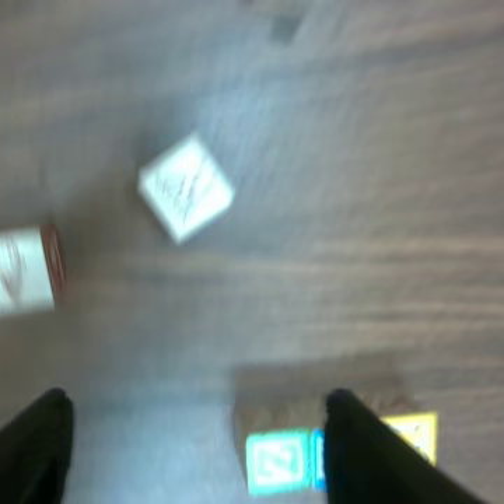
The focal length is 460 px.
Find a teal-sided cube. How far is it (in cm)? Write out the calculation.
Location: (279, 448)
Edges: (247, 462), (310, 462)
Span in the image = 310 - 247 = 63 px
Physical span: about 2.9 cm
Depth = focal length * physical span / span in the image = 460 * 2.9 / 63 = 21.2 cm
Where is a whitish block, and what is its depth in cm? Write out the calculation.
Location: (185, 188)
Edges: (162, 156), (210, 222)
Span in the image = sqrt((210 - 162)^2 + (222 - 156)^2) = 82 px
Physical span: about 3.3 cm
Depth = focal length * physical span / span in the image = 460 * 3.3 / 82 = 18.5 cm
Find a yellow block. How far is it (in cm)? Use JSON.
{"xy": [412, 426], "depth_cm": 21.1}
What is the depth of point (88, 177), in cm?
21.0
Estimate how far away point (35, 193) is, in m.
0.209
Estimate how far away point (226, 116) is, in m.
0.210
